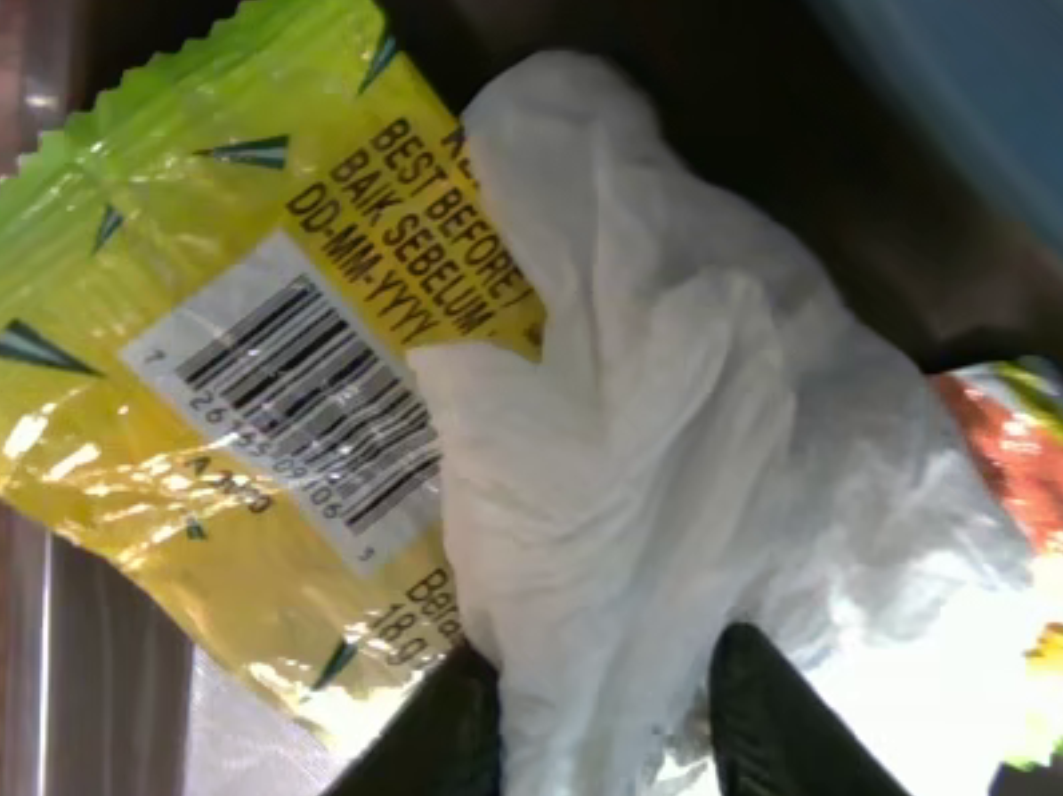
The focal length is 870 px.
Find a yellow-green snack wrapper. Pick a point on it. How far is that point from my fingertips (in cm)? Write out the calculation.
Where the fingertips would meet: at (595, 669), depth ≈ 9.5 cm
Yellow-green snack wrapper: at (137, 343), depth ≈ 7.3 cm
Forward = object depth − fingertip depth = 7.3 − 9.5 = -2.2 cm
Right of the fingertips ≈ -3.8 cm
Down from the fingertips ≈ -3.5 cm
Straight-line distance = √(forward² + right² + down²) = √((-2.2)² + (-3.8)² + (-3.5)²) = 5.6 cm
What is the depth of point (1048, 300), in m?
0.112
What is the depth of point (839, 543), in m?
0.089
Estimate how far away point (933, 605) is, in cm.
9.2
